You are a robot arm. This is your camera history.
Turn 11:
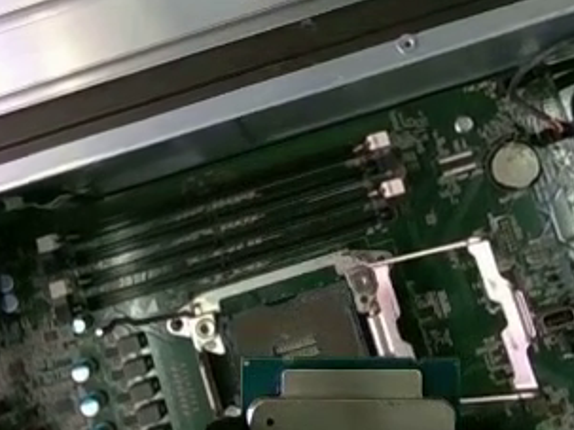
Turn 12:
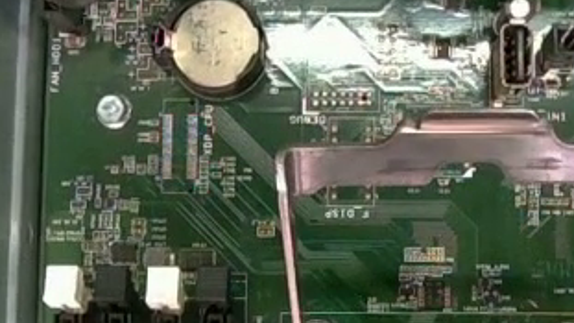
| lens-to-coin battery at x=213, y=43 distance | 16.1 cm. |
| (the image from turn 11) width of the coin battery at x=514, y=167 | 2.3 cm. |
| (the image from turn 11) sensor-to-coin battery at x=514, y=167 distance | 32.1 cm. |
